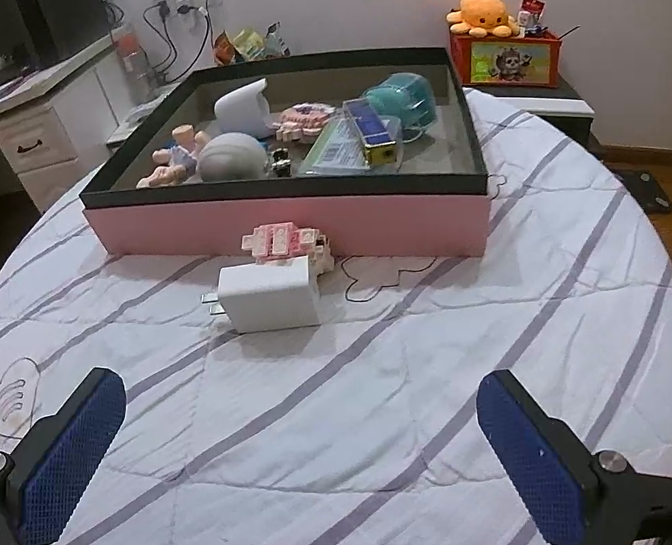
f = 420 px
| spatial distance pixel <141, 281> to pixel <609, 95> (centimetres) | 165.2 |
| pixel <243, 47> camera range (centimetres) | 106.8 |
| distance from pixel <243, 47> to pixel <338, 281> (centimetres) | 107.6 |
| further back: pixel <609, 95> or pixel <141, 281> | pixel <609, 95> |
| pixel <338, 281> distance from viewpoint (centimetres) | 25.1 |
